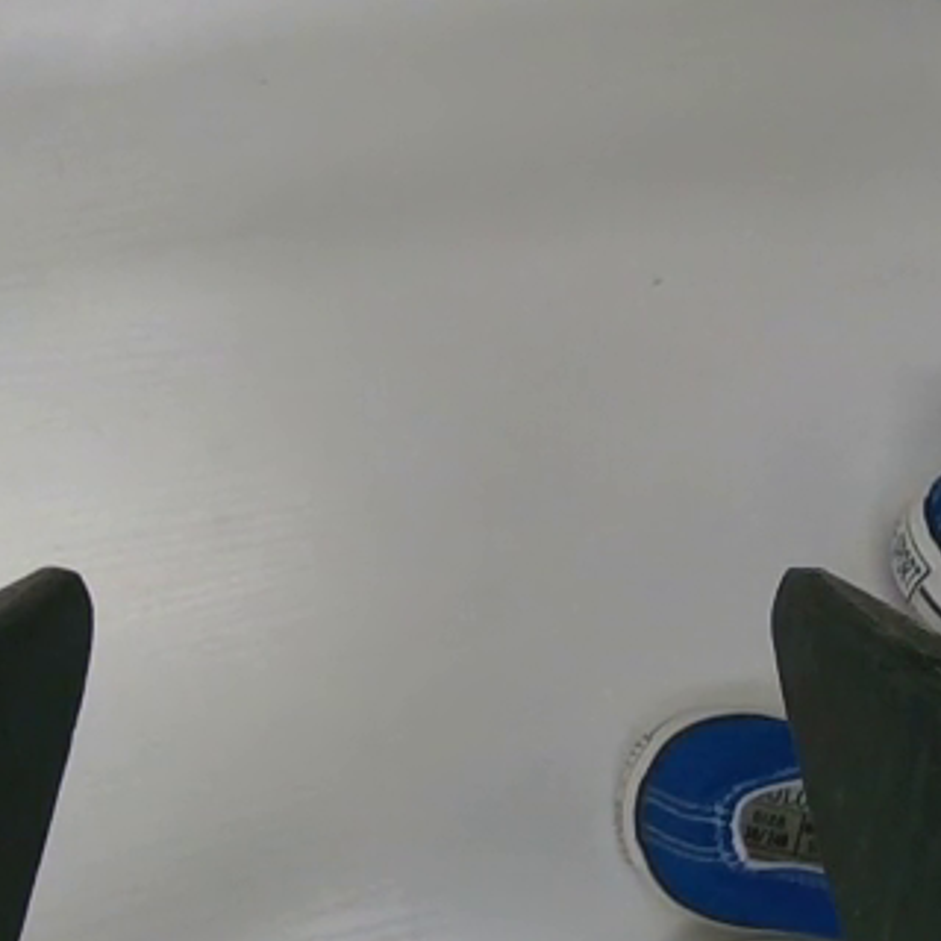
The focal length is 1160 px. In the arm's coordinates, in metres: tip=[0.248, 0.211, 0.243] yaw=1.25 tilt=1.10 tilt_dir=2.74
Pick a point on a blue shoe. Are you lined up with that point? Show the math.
Blue shoe: at (716, 818)
Going straight down, the gripper lands at: (323, 666)
Offset right in the picture ~ 0.100 m
Offset up in the picture ~ -0.041 m
Picture right, in the arm's axes = (cos(yaw), sin(yaw)) = (cos(1.25), sin(1.25)) = (0.315, 0.949)
Picture up, in the arm's axes = (-sin(yaw), cos(yaw)) = (-0.949, 0.315)
Move = offset right * picture right + offset up * picture up = 0.100 * (0.315, 0.949) + (-0.041) * (-0.949, 0.315) = (0.070, 0.082) m
Goal = tip + move = (0.248, 0.211) + (0.070, 0.082) = (0.318, 0.293) m
Length of the move = sqrt(0.070**2 + 0.082**2) = 0.108 m
Lined up (within 0.02 m)? 0.108 >= 0.02, so no
